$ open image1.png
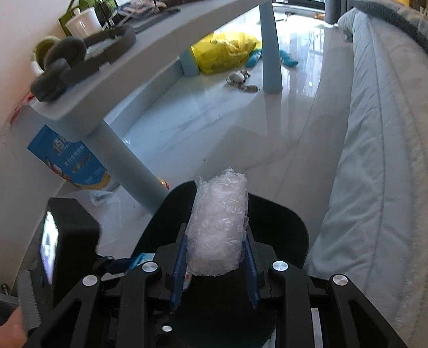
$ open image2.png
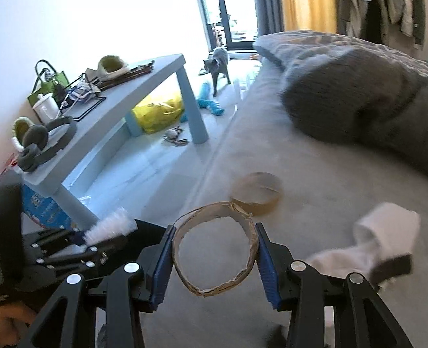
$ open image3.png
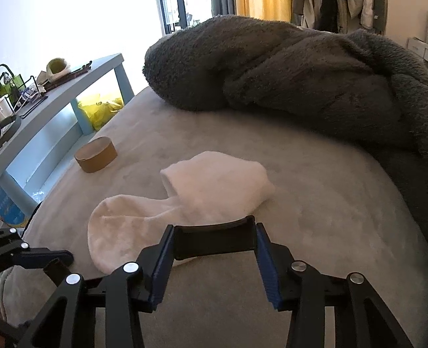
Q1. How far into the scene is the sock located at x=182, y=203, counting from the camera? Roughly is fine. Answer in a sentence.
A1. I'd say 15 centimetres.

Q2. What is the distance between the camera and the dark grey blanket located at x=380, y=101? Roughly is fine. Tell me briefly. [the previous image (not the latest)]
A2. Looks like 18 centimetres.

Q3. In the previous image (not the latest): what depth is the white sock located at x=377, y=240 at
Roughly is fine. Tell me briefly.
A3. 13 centimetres.

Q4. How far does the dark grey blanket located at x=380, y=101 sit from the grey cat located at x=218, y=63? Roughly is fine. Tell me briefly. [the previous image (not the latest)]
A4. Roughly 126 centimetres.

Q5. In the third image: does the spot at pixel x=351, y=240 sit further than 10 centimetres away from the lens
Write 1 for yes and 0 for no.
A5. 1

